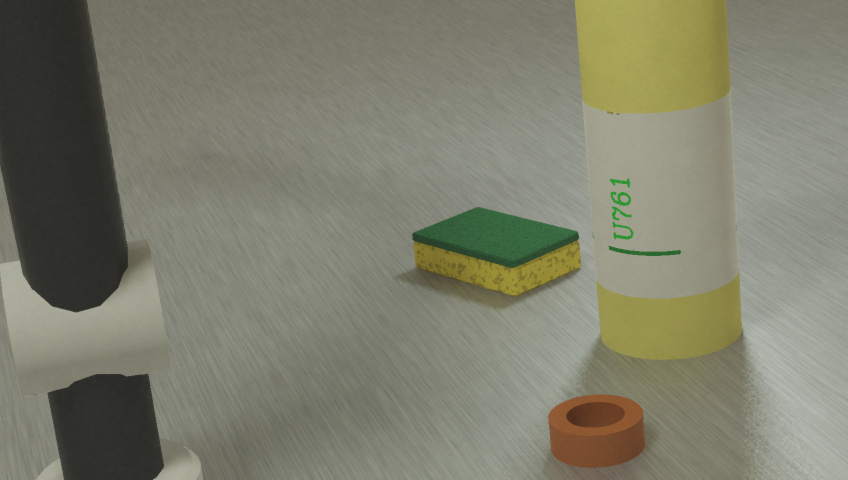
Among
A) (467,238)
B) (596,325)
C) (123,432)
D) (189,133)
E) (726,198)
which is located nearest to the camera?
(123,432)

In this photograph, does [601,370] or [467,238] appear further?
[467,238]

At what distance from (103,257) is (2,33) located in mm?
128

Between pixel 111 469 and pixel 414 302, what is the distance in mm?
350

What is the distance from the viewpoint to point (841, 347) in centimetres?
106.1

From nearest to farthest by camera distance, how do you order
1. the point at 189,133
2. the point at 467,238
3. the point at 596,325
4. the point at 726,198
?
the point at 726,198 → the point at 596,325 → the point at 467,238 → the point at 189,133

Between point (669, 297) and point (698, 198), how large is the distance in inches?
2.48

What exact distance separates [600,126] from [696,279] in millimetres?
108

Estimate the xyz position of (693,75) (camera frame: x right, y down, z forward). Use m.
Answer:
(0.154, -0.094, 1.015)

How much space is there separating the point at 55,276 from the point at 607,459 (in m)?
0.308

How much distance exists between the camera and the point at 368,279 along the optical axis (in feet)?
4.114

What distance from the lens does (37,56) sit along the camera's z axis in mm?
785

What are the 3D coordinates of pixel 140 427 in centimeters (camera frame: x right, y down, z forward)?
(-14.4, 9.5, 90.0)

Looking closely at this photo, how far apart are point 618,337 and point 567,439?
148mm

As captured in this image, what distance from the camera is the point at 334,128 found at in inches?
64.35

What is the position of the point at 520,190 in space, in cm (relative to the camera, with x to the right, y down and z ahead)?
(7.7, -3.9, 140.6)

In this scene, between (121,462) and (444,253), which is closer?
(121,462)

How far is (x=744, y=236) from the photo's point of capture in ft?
4.122

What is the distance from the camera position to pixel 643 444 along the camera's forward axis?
963mm

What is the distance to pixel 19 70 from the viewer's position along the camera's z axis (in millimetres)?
788

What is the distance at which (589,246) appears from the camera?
127.0 centimetres

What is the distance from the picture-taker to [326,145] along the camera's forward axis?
5.198ft
